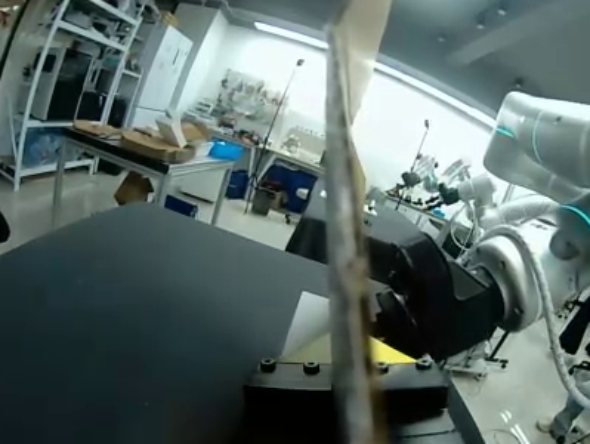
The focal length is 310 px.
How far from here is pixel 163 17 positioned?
2819mm

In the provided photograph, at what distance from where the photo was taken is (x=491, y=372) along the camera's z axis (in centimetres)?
172.4

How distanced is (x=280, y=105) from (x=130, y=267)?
4.310 meters

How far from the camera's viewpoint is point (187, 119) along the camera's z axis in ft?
13.300

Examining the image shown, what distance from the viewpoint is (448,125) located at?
4384mm

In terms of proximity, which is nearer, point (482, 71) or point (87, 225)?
point (87, 225)

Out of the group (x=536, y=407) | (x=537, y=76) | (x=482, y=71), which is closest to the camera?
(x=536, y=407)

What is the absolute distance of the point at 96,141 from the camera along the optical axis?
1224 millimetres

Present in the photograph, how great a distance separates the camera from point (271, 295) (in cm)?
51.3

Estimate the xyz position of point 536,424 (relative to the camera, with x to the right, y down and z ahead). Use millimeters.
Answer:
(1420, 1280, 1169)

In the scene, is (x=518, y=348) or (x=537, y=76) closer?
(x=518, y=348)

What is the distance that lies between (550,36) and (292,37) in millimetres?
3531

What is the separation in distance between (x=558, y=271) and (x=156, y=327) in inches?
17.26

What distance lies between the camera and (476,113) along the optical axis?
4189mm

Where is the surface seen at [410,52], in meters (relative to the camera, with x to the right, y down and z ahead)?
(1.586, -2.488, 3.804)

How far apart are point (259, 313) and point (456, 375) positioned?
70.84 inches

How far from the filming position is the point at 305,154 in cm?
450.1

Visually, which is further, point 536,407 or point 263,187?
point 263,187

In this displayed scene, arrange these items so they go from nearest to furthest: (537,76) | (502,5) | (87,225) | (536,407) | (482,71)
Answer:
1. (87,225)
2. (536,407)
3. (502,5)
4. (537,76)
5. (482,71)

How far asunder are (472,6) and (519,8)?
0.778 meters

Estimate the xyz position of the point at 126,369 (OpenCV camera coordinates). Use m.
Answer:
(-0.178, 0.146, 0.257)

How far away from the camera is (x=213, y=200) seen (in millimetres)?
3616

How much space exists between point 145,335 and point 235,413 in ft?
0.461
